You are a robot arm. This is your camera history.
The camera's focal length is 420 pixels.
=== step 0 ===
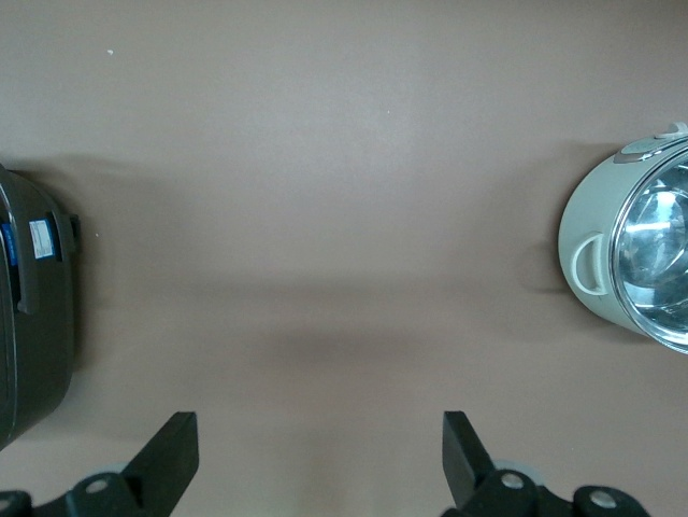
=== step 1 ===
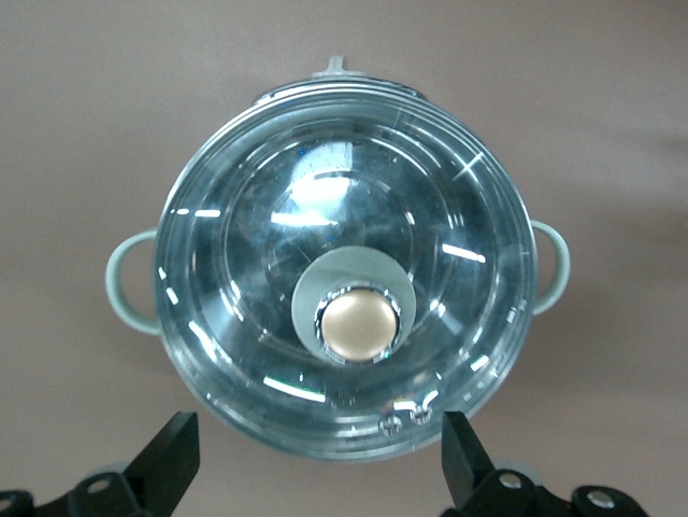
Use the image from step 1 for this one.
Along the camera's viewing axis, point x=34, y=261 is 38 centimeters out.
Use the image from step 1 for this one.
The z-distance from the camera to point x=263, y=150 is 26 centimeters.
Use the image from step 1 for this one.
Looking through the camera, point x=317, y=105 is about 25 centimeters away.
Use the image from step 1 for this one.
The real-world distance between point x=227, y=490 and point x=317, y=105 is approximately 42 centimeters.
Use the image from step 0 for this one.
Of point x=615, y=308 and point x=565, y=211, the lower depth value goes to point x=615, y=308.
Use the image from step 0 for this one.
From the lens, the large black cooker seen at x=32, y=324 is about 48 centimeters away.
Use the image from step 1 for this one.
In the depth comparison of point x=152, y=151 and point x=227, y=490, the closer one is point x=152, y=151.
